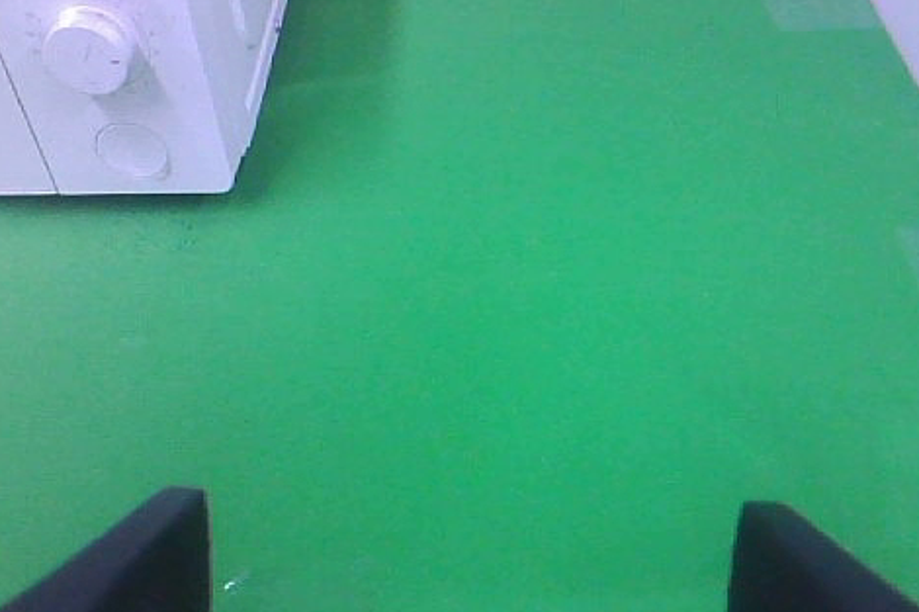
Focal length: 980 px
Question: Compared to 3 inches, is the round button at <133, 149> wider? Yes or no?
Answer: no

Question: What depth would a depth sensor at the camera report for the white microwave in inches?
Answer: Maybe 17 inches.

